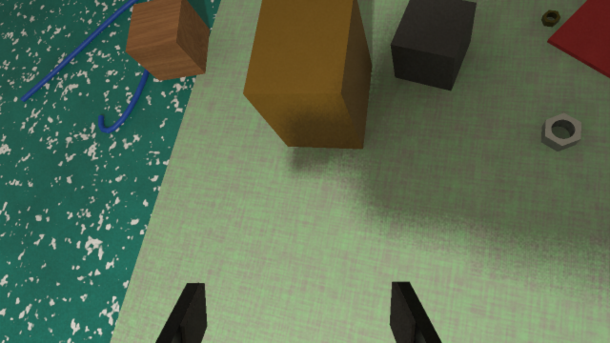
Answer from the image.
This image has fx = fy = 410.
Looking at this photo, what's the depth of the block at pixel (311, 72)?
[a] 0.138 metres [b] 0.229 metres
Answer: b
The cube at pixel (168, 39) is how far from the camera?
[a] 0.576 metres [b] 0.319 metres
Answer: b
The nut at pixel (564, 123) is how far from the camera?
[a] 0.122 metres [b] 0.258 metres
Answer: b
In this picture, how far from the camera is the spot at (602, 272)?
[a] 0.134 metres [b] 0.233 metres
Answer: b
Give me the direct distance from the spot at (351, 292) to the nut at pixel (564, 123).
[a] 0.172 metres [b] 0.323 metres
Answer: a
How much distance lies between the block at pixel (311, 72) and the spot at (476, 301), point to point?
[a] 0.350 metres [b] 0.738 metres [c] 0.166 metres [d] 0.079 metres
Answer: c
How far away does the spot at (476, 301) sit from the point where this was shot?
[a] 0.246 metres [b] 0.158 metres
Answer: a
